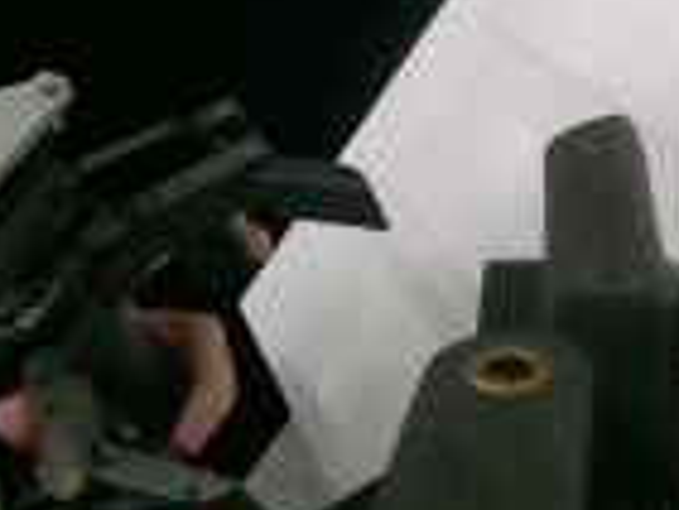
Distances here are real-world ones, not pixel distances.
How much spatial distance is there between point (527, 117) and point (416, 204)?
0.07 m

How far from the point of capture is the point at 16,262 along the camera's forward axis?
335mm

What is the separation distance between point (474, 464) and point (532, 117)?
39.0 cm

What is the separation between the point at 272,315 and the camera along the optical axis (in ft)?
1.85

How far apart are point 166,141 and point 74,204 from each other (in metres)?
0.03

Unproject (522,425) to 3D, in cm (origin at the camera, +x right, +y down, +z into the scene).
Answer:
(1.2, 1.1, 6.8)

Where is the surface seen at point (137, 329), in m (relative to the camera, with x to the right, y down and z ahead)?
(-0.064, 0.024, 0.376)

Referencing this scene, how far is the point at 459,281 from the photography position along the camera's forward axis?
0.44 metres

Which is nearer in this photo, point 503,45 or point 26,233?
point 26,233

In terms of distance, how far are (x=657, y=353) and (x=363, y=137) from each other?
0.48 meters

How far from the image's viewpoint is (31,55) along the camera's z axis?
1.12 meters

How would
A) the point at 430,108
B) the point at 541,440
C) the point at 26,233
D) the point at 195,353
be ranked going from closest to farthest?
the point at 541,440, the point at 26,233, the point at 195,353, the point at 430,108

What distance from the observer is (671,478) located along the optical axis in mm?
81

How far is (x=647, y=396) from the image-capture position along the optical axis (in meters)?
0.08

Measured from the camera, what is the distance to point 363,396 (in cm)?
46.8

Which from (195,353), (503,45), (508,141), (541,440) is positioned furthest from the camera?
(503,45)

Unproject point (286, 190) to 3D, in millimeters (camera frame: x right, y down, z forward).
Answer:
(-15, -21, 342)

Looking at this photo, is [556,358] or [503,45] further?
[503,45]

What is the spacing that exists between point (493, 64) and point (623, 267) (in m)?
0.41

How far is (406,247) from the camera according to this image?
1.585ft

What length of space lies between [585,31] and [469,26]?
0.298ft

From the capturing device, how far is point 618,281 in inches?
3.19

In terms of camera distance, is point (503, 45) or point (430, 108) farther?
point (430, 108)
